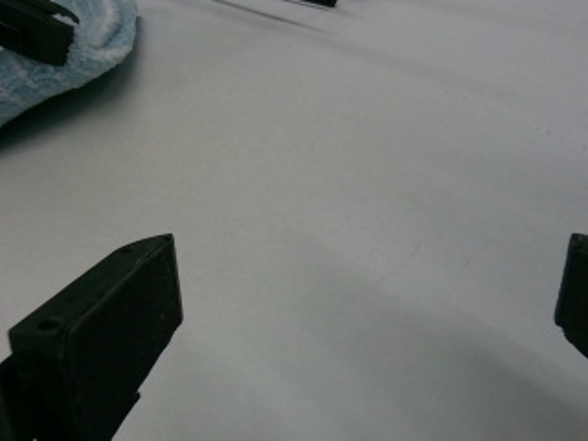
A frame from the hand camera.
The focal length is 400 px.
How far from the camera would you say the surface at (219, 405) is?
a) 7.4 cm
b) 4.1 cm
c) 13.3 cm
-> c)
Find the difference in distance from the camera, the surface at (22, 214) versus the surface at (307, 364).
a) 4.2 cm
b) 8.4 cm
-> b)
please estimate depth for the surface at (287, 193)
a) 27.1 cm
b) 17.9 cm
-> b)
